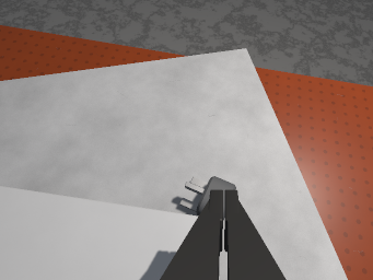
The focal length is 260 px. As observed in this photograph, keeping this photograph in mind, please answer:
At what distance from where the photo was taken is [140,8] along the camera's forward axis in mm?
1766

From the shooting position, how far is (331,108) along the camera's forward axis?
29.7cm

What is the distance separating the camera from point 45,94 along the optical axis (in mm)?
318

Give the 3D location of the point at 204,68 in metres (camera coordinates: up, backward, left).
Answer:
(0.093, -0.330, -0.026)

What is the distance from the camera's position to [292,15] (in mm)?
1708

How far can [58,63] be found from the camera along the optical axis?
343 millimetres

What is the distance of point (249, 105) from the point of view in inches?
11.81

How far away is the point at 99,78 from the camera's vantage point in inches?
12.87

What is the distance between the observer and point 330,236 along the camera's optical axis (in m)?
0.230

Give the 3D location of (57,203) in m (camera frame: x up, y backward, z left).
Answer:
(-0.050, -0.222, 0.100)

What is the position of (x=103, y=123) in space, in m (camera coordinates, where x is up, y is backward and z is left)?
(0.019, -0.297, 0.088)

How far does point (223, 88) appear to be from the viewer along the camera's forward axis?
12.35 inches
